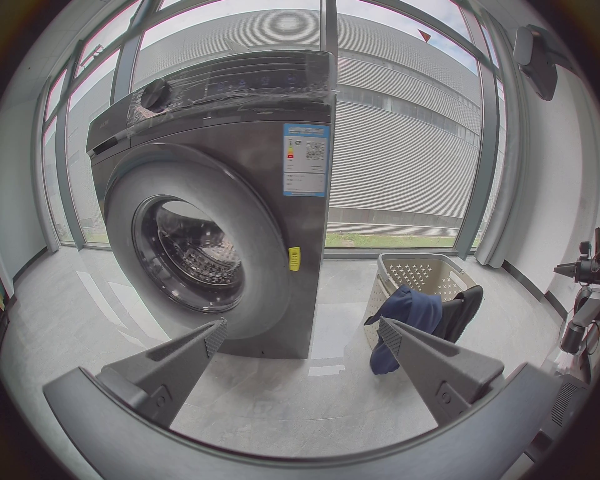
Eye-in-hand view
What's the z-distance of the point at x=177, y=262 from the camera?
Answer: 404 millimeters
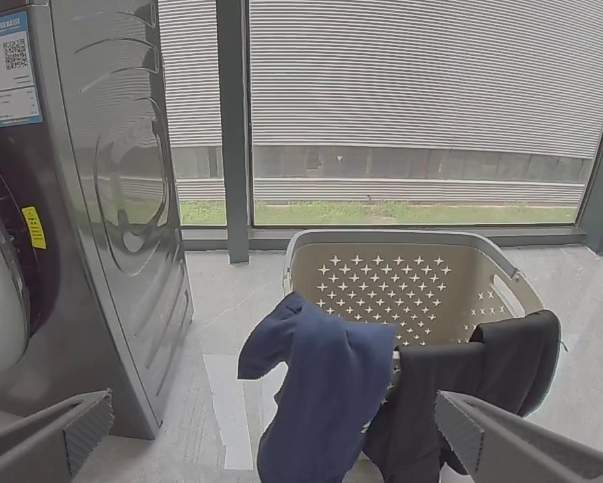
What's the z-distance of the point at x=303, y=356 from the camera?
Answer: 383 millimeters
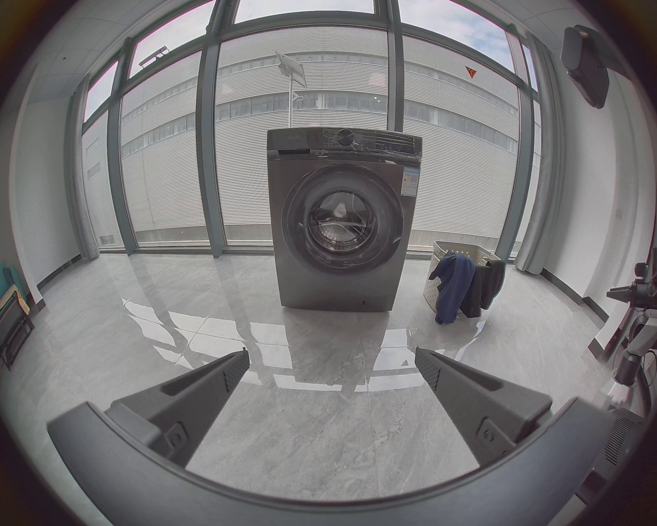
What's the z-distance of the point at x=332, y=224 from the camera?
Answer: 712 millimeters
